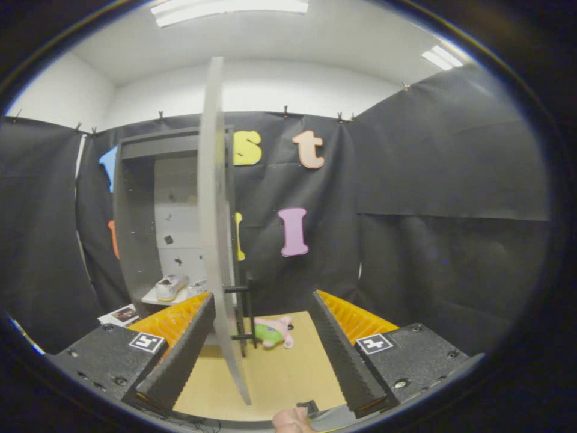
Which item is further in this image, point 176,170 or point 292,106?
point 292,106

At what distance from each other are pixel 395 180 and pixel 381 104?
485mm

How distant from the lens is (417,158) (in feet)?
2.15

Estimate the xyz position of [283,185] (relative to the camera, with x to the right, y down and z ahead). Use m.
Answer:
(-0.026, -0.198, 1.074)

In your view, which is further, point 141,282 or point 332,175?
point 332,175

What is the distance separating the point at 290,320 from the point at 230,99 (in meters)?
1.79

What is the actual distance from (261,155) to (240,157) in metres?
0.13

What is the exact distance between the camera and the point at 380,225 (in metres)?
0.92

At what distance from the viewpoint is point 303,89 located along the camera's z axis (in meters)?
1.31

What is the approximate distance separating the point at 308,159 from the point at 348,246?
63.0cm

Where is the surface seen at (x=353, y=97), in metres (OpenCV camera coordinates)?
(0.655, -1.243, 1.380)

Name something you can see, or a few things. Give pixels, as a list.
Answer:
- floor (285, 373)

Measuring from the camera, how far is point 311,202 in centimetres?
109.9

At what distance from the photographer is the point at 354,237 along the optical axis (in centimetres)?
108.6

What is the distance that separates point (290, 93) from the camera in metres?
1.29

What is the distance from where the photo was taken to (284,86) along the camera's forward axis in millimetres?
1293

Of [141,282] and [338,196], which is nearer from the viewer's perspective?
[141,282]

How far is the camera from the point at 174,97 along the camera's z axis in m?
1.14
